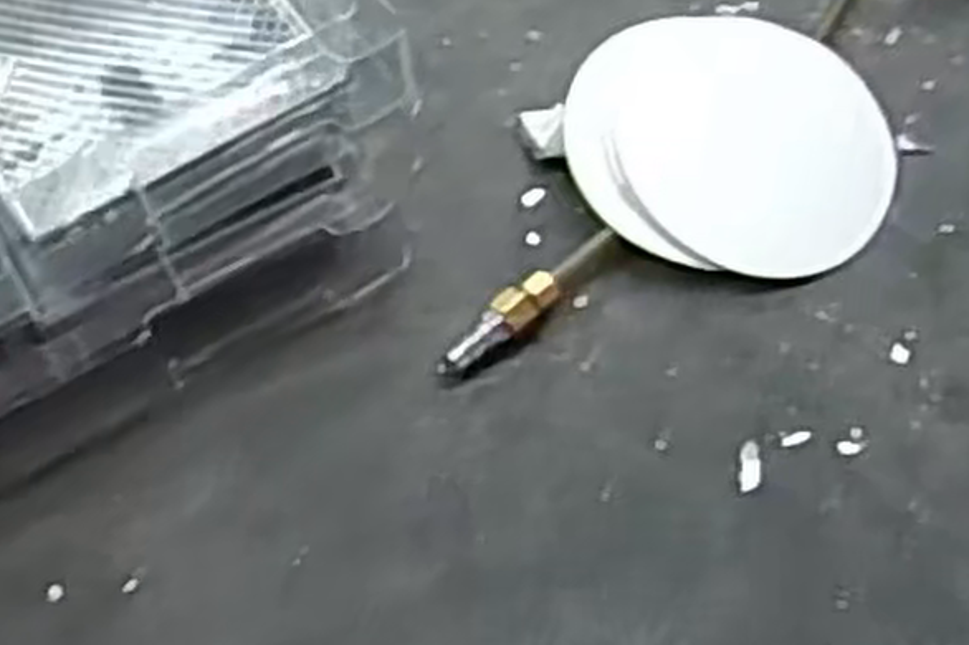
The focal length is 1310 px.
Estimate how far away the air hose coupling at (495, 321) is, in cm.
52.6
